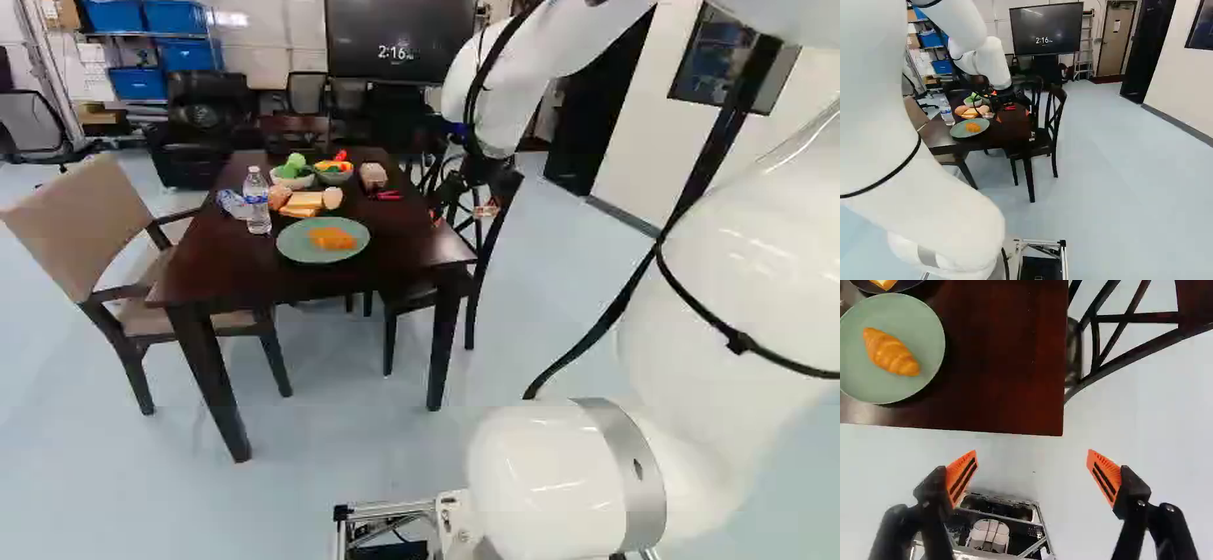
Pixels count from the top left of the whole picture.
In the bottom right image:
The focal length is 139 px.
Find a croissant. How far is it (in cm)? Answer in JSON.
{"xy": [892, 353], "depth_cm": 26.4}
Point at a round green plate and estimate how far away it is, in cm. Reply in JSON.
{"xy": [927, 342], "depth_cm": 30.2}
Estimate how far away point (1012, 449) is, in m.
1.00
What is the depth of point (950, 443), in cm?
94.5
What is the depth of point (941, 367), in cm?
31.3
